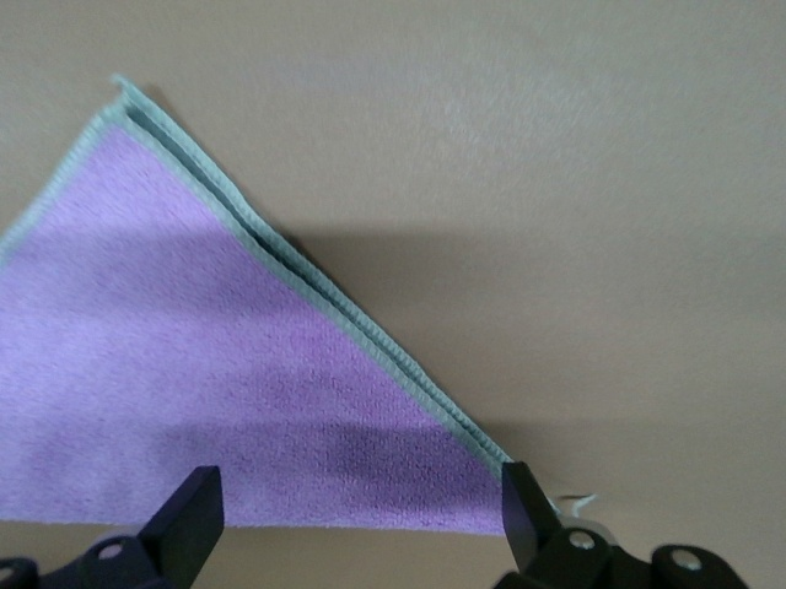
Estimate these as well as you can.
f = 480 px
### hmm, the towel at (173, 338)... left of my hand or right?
Left.

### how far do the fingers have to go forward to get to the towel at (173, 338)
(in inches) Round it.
Something like 1 in.

